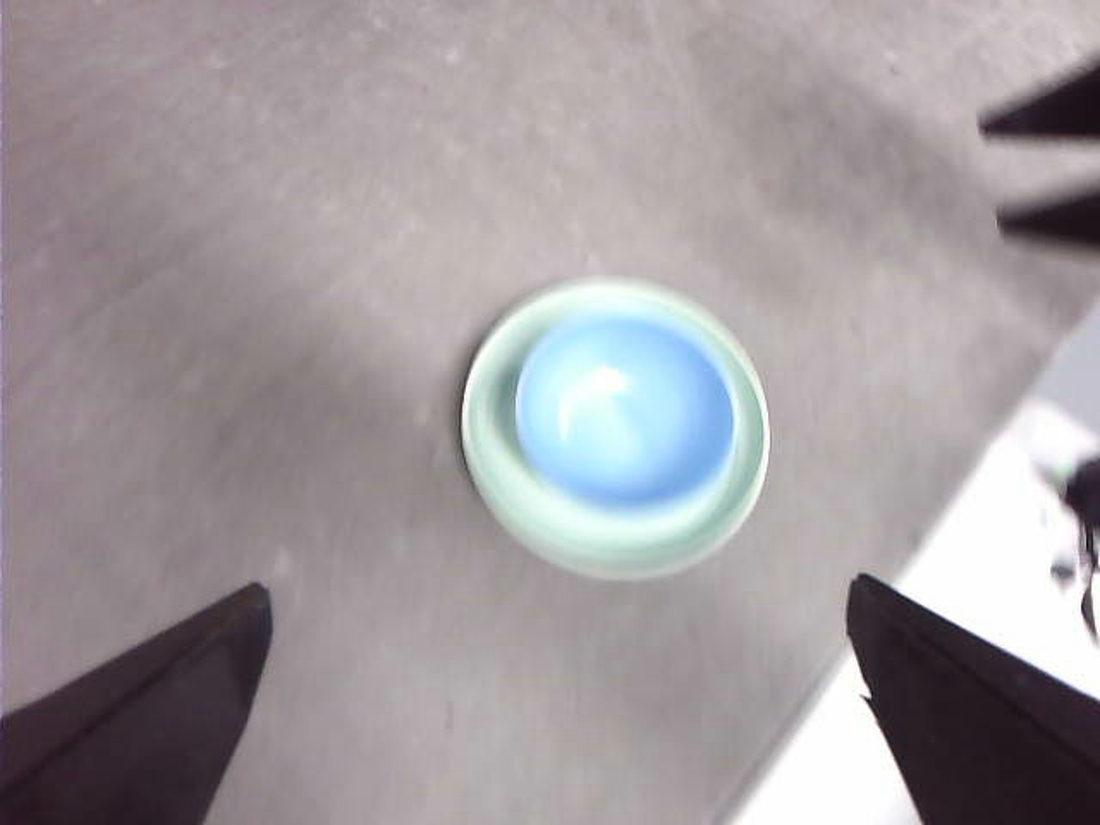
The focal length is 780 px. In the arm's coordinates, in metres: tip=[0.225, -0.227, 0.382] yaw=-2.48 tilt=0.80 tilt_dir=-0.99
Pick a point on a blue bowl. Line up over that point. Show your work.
Blue bowl: at (624, 408)
Where the gripper would land: (521, 730)
Gap right in the picture ≈ 0.068 m
Gap up in the picture ≈ 0.201 m
Picture right, in the arm's axes = (cos(yaw), sin(yaw)) = (cos(-2.48), sin(-2.48)) = (-0.789, -0.614)
Picture up, in the arm's axes = (-sin(yaw), cos(yaw)) = (0.614, -0.789)
Move = gap right · picture right + gap up · picture up = 0.068 · (-0.789, -0.614) + 0.201 · (0.614, -0.789) = (0.070, -0.200) m
Goal = tip + move = (0.225, -0.227) + (0.070, -0.200) = (0.295, -0.427) m
Distance to move = √(0.070² + (-0.200)²) = 0.212 m
Lined up before moving (within 0.02 m)? 0.212 ≥ 0.02, so no
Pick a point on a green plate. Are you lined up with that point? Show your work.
Green plate: at (602, 542)
Where the gripper would land: (521, 730)
Gap right in the picture ≈ 0.050 m
Gap up in the picture ≈ 0.108 m
Picture right, in the arm's axes = (cos(yaw), sin(yaw)) = (cos(-2.48), sin(-2.48)) = (-0.789, -0.614)
Picture up, in the arm's axes = (-sin(yaw), cos(yaw)) = (0.614, -0.789)
Move = gap right · picture right + gap up · picture up = 0.050 · (-0.789, -0.614) + 0.108 · (0.614, -0.789) = (0.027, -0.116) m
Goal = tip + move = (0.225, -0.227) + (0.027, -0.116) = (0.252, -0.343) m
Distance to move = √(0.027² + (-0.116)²) = 0.119 m
Lined up (within 0.02 m)? 0.119 ≥ 0.02, so no
